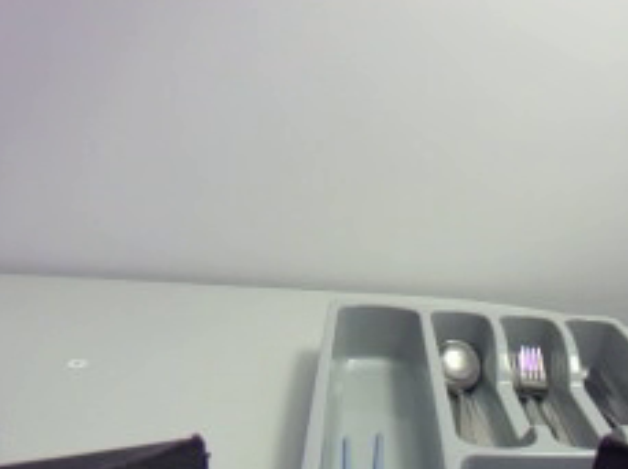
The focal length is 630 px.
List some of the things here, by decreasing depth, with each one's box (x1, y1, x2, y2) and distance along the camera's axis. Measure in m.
- metal fork: [513, 346, 568, 442]; 0.568 m
- metal spoon: [439, 340, 483, 442]; 0.558 m

